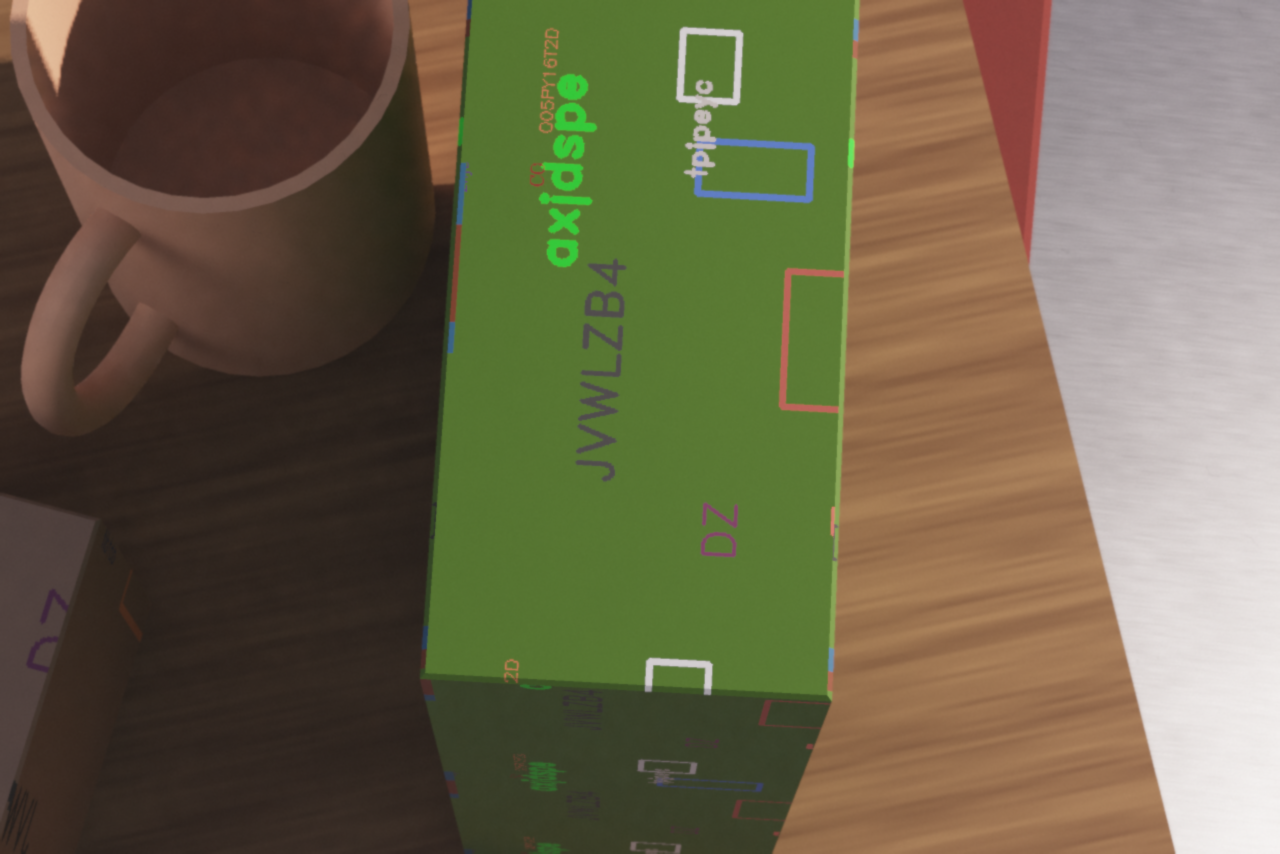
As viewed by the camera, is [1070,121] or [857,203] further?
[1070,121]

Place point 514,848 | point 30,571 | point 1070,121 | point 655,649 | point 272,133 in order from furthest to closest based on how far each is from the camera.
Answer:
point 1070,121
point 272,133
point 514,848
point 30,571
point 655,649

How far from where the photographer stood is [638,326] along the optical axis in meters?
0.541

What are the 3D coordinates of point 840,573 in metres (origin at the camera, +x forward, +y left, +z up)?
(0.740, -0.043, -0.032)

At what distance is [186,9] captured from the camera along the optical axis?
72.8cm

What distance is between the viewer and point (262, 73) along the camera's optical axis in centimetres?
76.3

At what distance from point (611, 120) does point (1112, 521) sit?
3.286 feet

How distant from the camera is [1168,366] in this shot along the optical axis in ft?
5.062

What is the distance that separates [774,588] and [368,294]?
215mm

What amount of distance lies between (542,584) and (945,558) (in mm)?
226

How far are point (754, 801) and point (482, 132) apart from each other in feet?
0.488

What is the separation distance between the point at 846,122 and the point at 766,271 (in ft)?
0.093

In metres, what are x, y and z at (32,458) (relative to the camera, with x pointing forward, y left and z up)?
(0.744, 0.132, -0.007)

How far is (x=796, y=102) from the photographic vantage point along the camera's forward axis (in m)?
0.551

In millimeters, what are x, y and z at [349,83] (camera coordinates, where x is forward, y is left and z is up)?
(763, 65, 76)

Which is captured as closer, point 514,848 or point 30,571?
point 30,571

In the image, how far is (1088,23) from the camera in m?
1.584

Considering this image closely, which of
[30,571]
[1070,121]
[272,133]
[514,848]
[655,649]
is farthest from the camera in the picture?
[1070,121]

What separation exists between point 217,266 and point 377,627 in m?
0.102

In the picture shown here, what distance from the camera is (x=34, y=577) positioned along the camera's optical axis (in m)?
0.655

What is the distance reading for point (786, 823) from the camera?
2.383 feet

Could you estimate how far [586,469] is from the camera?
0.535 metres

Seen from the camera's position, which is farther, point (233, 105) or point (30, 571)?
point (233, 105)
